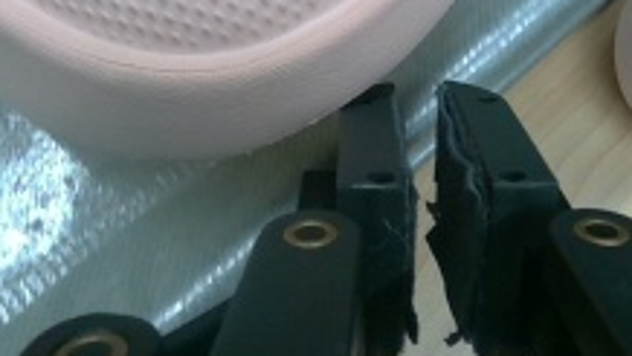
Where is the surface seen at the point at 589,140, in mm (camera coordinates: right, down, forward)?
(143, -20, 314)

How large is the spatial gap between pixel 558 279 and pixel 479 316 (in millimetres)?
18

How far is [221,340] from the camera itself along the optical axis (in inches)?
2.45

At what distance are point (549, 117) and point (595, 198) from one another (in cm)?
4.8

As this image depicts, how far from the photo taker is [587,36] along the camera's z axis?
12.82 inches

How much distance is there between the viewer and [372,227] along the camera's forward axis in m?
0.087

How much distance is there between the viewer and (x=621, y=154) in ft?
1.029

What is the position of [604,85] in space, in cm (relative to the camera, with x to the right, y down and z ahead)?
(15.5, -5.0, 32.1)

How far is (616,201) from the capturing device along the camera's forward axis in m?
0.308

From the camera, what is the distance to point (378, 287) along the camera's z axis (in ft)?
0.289

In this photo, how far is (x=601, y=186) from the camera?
0.310 meters

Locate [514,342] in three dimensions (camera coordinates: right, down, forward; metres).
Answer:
(0.028, 0.023, 0.088)

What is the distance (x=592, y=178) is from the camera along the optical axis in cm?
31.0

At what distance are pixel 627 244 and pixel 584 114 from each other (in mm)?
270

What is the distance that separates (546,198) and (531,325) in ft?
0.057

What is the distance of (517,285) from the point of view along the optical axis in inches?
3.33
